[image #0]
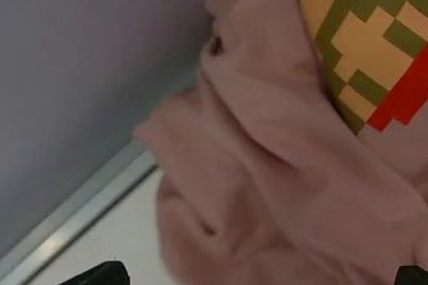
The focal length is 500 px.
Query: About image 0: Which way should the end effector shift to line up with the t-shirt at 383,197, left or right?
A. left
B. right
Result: B. right
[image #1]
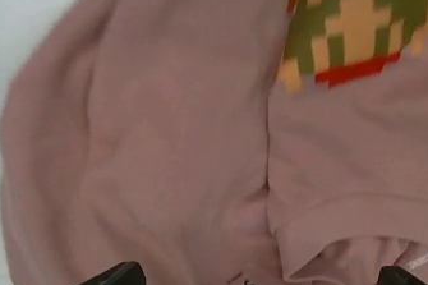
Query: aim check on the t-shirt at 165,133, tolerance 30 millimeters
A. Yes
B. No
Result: B. No
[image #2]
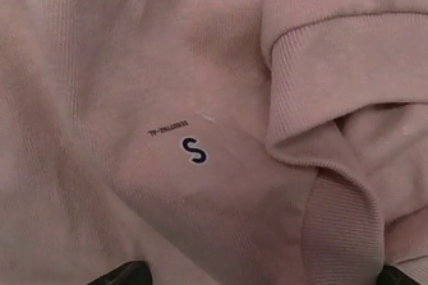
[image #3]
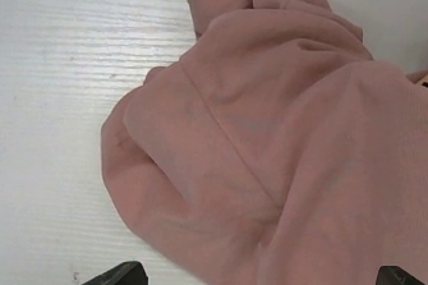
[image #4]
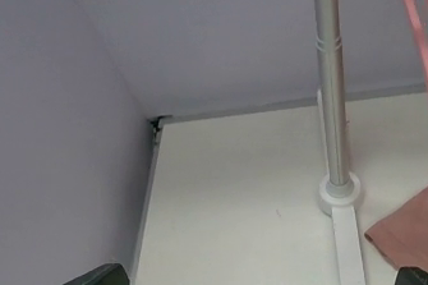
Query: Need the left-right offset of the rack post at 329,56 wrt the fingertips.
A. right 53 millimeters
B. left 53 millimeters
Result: A. right 53 millimeters
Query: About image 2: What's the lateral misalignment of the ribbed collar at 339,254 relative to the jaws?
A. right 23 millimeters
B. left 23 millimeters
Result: A. right 23 millimeters
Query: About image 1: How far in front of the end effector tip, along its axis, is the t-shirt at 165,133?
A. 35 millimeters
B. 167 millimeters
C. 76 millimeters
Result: C. 76 millimeters
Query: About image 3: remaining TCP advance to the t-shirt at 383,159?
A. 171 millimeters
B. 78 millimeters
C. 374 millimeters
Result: B. 78 millimeters
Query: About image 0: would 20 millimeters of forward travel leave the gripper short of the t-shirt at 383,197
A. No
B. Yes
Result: B. Yes
